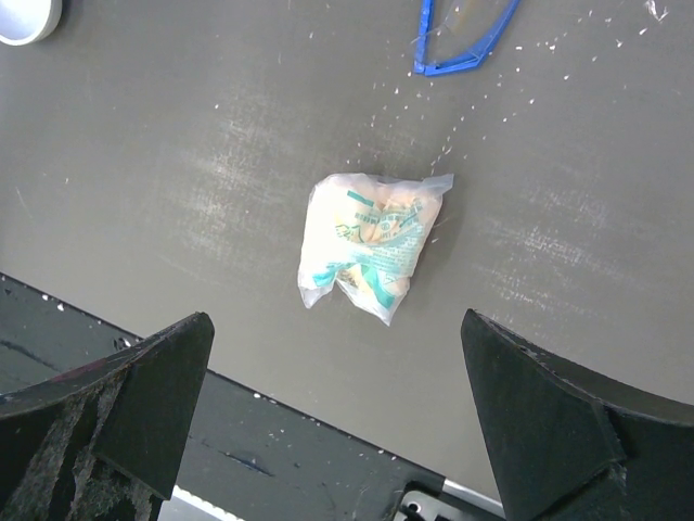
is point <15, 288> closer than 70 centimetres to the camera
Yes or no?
yes
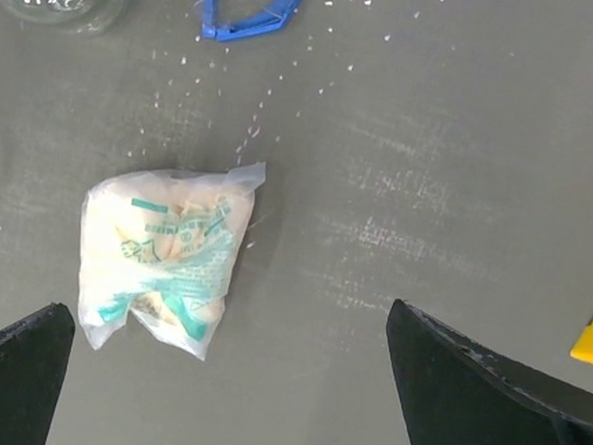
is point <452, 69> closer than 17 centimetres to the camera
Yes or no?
no
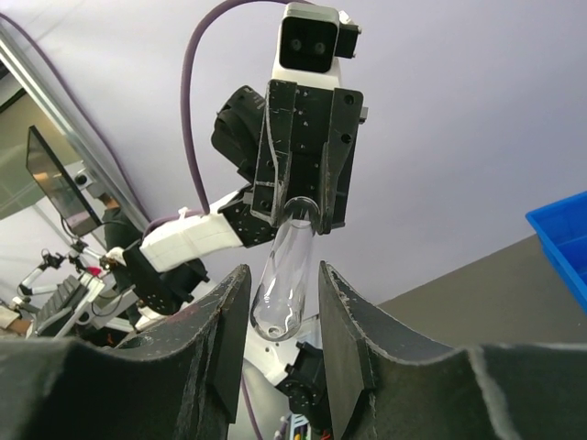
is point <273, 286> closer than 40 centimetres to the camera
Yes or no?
yes
